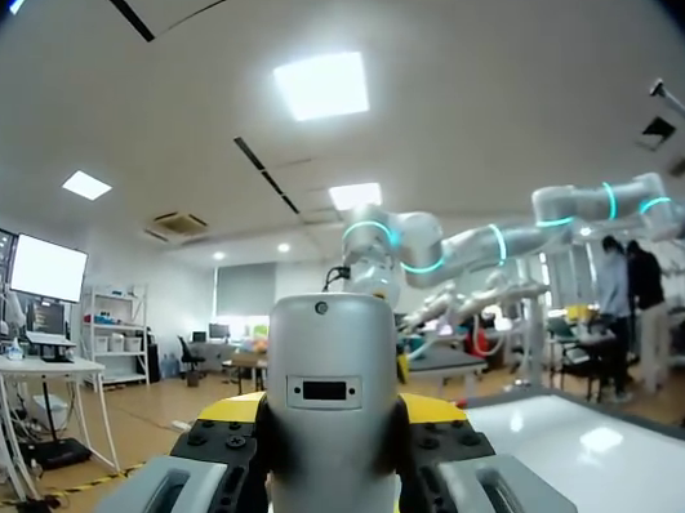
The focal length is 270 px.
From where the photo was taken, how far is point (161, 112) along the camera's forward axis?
5.366 feet

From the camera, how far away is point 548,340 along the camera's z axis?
76.66 inches

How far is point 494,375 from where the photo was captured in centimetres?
355.4

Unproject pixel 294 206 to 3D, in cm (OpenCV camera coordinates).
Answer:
(-64.1, -67.7, 362.6)

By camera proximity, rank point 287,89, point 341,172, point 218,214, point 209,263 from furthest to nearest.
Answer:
point 209,263, point 218,214, point 341,172, point 287,89

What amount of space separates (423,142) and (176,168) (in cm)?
251.8

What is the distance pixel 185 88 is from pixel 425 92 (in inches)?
70.94

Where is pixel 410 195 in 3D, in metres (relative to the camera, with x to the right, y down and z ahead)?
(0.893, -0.812, 3.457)

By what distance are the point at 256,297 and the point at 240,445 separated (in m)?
5.418

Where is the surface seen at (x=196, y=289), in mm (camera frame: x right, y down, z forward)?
(-3160, 666, 5308)

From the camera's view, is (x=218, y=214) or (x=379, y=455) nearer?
(x=379, y=455)

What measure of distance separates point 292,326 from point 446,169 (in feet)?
10.451

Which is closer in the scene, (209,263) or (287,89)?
(287,89)

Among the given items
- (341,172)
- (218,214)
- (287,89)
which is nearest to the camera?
(287,89)

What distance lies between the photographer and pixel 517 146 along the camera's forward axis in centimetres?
229.3

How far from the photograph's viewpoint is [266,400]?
0.294ft

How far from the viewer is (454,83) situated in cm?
166.0

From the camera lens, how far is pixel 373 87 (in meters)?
1.768

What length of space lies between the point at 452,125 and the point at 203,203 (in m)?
3.037

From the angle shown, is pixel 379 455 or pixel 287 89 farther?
pixel 287 89

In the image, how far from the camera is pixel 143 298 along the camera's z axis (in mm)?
3750

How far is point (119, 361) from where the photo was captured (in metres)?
3.116

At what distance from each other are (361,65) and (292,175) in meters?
1.620
